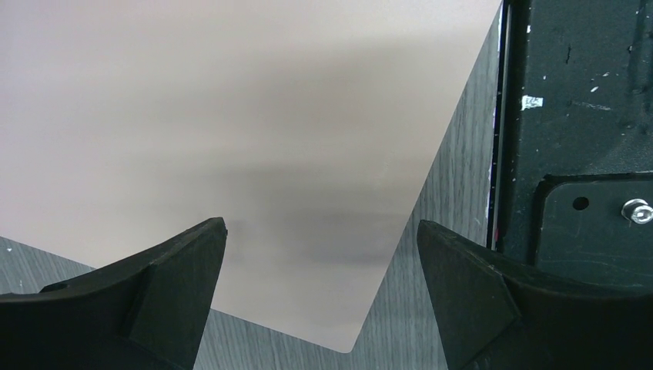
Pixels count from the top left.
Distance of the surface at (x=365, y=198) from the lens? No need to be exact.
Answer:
6 inches.
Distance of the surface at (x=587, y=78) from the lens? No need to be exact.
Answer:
5 inches.
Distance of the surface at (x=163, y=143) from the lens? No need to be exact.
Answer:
7 inches.
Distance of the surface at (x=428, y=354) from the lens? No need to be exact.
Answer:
7 inches.
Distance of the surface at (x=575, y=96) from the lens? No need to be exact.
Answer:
5 inches.
